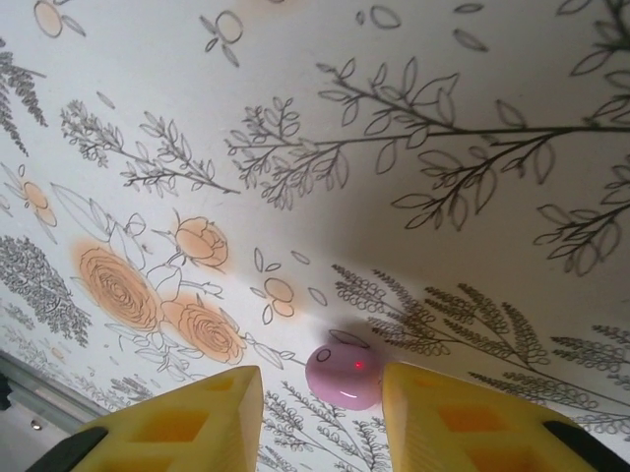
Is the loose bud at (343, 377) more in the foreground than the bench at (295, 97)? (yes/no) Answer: No
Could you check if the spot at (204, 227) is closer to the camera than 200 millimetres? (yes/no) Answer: Yes
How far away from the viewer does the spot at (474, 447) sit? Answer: Approximately 6 centimetres
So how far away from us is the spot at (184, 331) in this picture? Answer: Approximately 14 centimetres
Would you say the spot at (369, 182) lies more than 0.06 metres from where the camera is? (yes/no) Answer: Yes
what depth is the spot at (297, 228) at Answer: Approximately 9 centimetres
